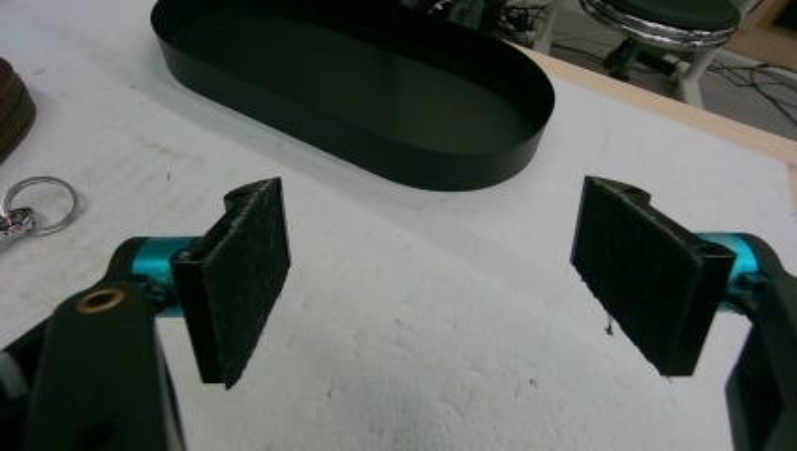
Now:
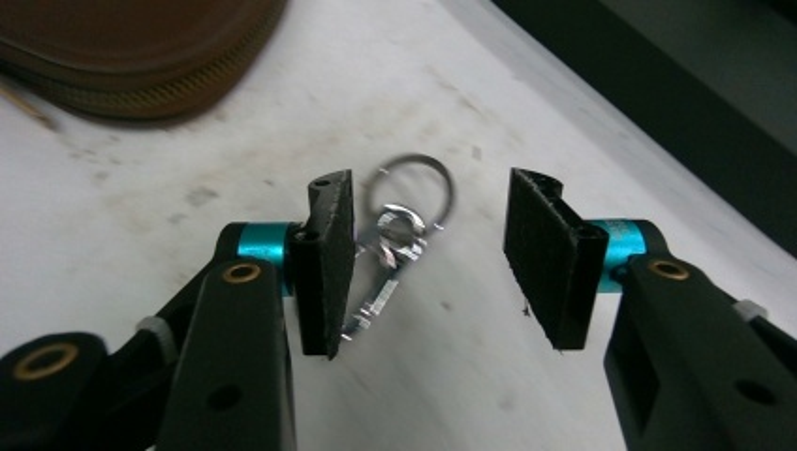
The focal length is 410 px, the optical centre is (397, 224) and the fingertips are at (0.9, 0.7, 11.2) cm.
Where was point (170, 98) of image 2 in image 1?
out of view
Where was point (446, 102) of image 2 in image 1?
[149, 153]
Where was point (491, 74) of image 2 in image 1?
[185, 130]
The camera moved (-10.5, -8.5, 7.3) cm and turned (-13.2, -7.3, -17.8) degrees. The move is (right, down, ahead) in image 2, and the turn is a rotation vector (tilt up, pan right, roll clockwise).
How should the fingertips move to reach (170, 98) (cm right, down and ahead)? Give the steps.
Match in image 1: out of view, so can't triangulate
Depth ~ 12.4 cm
Right of the camera ~ -7.0 cm
Down from the camera ~ -3.9 cm
Offset = (right, down, depth) - fingertips = (-7.0, -3.9, 12.4) - (0.9, 0.7, 11.2) = (-7.9, -4.6, 1.2) cm
Between the fingers? no
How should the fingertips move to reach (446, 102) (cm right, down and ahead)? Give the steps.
Match in image 1: (149, 153)
Lens distortion: small
With the camera's turn undone = (149, 153) rotated by (13.2, 7.3, 17.8) degrees = (245, -9)
Disparity in x = 245 - 446 = -201 px
Pixels from centre = 245 - 397 = -152 px
Depth = (focal length * move right - pixels from centre * move ahead) / disparity = (410 * (-10.5) - (-152) * 7.3) / (-201) = (-4305 - (-1109.6)) / (-201) = -3195.4 / (-201) = 15.9 cm
Right of the camera = (x - centre x) * depth / focal length = (446 - 397) * 15.9 / 410 = 1.9 cm
Down from the camera = (y - centre y) * depth / focal length = (102 - 224) * 15.9 / 410 = -4.7 cm
Offset = (right, down, depth) - fingertips = (1.9, -4.7, 15.9) - (0.9, 0.7, 11.2) = (1.0, -5.4, 4.7) cm
Between the fingers? no
